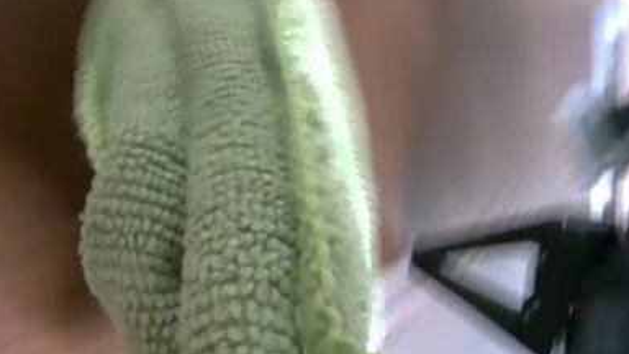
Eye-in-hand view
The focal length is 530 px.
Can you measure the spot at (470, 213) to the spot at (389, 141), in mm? Best guess: 149 millimetres.
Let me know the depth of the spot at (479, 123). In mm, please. Roughly 428 millimetres.
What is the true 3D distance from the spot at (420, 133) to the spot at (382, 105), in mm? It's about 53 millimetres.
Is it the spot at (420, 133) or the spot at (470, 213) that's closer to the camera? The spot at (420, 133), I think.
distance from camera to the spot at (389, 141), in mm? That's 305 millimetres.
